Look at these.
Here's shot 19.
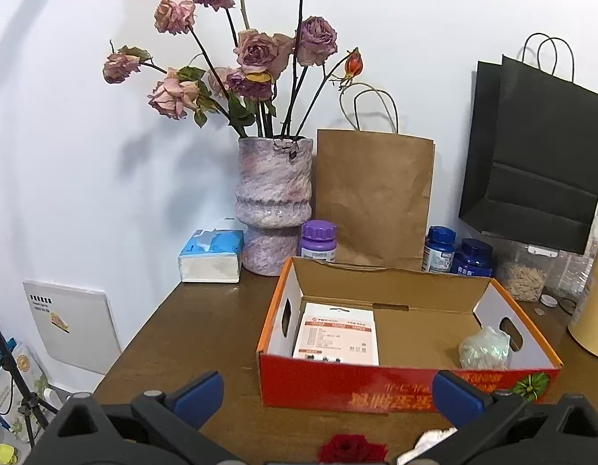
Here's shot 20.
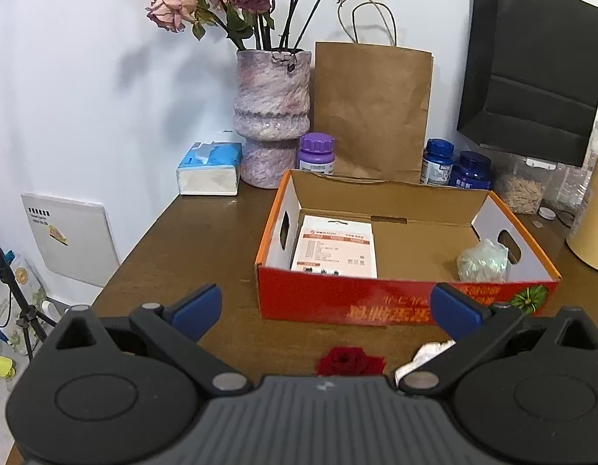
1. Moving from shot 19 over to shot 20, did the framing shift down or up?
down
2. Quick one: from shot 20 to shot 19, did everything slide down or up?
down
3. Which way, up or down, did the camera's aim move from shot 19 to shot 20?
down
